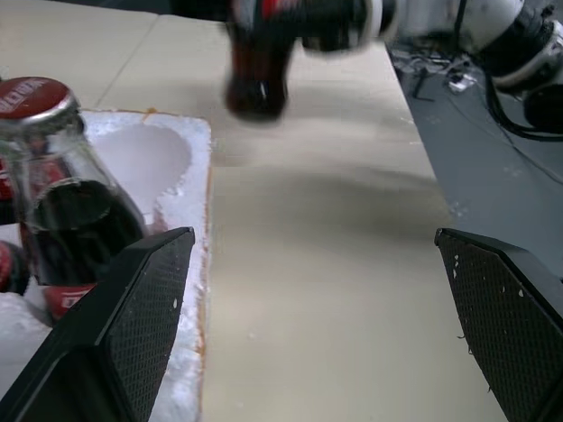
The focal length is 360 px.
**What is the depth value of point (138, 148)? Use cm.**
Estimated at 23.2 cm.

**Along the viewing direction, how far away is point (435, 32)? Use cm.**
That's 29.3 cm.

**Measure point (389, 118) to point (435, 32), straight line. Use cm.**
17.7 cm

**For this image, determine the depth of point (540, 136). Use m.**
0.333 m, roughly.

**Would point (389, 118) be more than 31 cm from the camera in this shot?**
yes

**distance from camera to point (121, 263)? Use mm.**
About 73 mm from the camera.

